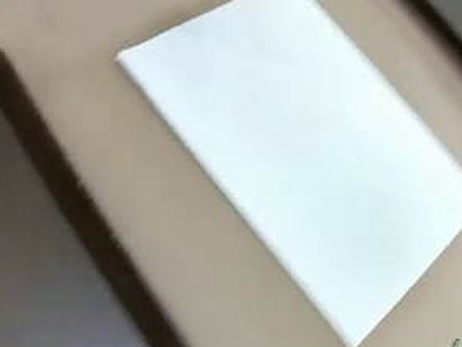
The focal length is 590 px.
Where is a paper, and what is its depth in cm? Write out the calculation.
Position in the image: (285, 113)
Endpoints: (207, 15), (420, 276)
Apparent size = sqrt((420 - 207)**2 + (276 - 15)**2) = 337 px
Actual size ~ 29.3 cm
Depth = focal length * actual size / apparent size = 590 * 29.3 / 337 = 51.3 cm
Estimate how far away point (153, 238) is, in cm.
40.7
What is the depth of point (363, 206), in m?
0.486
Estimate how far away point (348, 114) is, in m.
0.520
